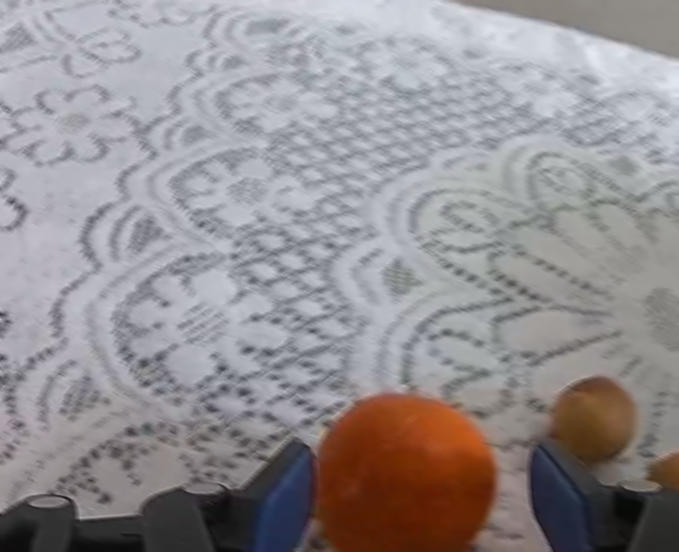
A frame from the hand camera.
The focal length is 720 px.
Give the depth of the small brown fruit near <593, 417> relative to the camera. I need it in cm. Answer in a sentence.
The camera is 20.0 centimetres from the small brown fruit near <593, 417>.

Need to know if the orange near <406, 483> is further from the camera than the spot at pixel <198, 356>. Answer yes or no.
No.

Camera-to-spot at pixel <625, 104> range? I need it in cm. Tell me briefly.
The spot at pixel <625, 104> sits about 39.5 centimetres away.

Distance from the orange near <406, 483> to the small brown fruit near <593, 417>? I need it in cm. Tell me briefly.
About 8.2 centimetres, straight-line.

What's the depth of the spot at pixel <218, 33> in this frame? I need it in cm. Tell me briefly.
Estimated at 38.1 centimetres.

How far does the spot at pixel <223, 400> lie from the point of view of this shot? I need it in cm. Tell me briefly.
It's 21.2 centimetres away.

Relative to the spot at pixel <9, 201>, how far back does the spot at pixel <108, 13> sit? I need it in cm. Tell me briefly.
Approximately 12.7 centimetres.

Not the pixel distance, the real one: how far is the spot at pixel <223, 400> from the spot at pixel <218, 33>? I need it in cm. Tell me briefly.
It's about 24.4 centimetres.

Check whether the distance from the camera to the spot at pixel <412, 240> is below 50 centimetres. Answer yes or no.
Yes.

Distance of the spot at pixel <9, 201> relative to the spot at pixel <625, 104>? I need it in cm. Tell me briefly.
~33.8 centimetres

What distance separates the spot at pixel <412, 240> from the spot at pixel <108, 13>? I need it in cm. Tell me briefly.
24.5 centimetres

